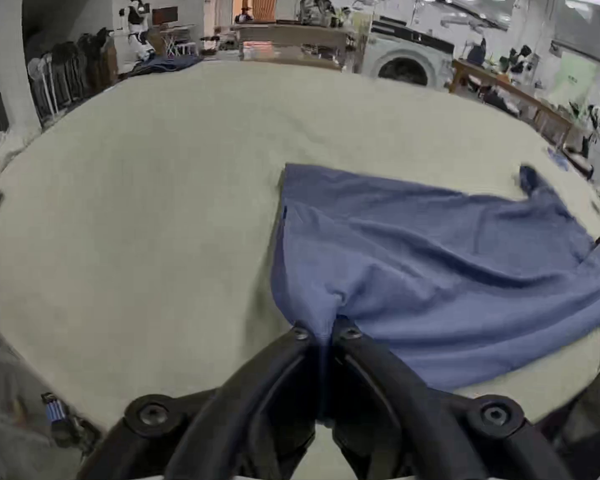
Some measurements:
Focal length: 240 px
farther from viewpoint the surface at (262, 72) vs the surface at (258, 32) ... The surface at (258, 32).
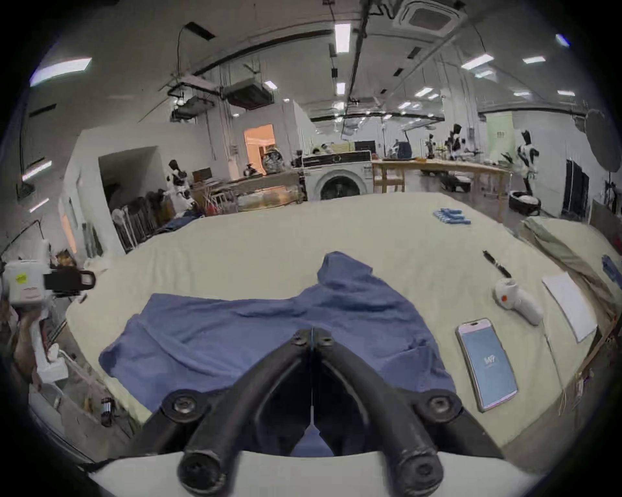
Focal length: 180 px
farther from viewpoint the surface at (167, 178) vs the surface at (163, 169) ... The surface at (163, 169).
